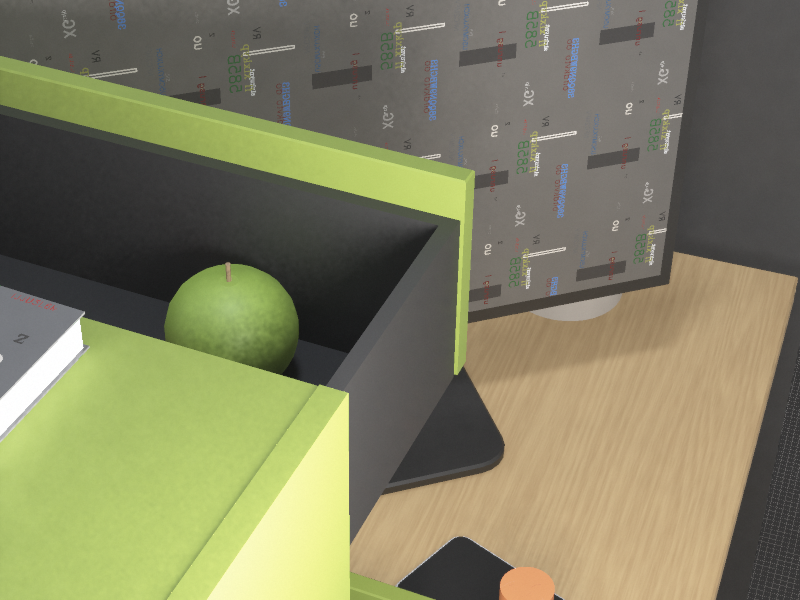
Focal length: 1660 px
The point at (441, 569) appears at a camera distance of 113 centimeters.
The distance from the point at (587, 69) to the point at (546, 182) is 9 centimeters.
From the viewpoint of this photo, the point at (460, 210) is 80 centimeters away.
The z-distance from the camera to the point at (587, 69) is 113 centimeters.
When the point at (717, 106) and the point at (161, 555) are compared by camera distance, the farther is the point at (717, 106).
